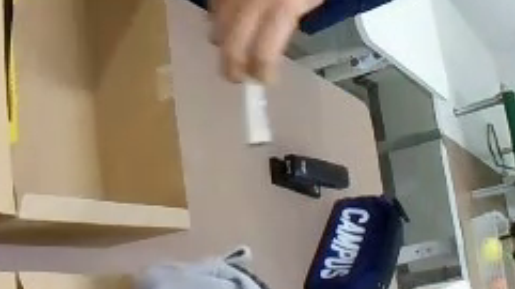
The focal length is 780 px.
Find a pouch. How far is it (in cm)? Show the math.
Location: (355, 262)
Endpoints: (316, 249), (392, 276)
Size in pixels = √((392 - 316)² + (276 - 249)²) = 81 px
True size ≈ 10.9 cm
Distance from the camera = focal length × true size / size in pixels = 780 × 10.9 / 81 = 105.0 cm
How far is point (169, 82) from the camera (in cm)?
61.3
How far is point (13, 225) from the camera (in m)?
0.462
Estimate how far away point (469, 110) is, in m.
2.103
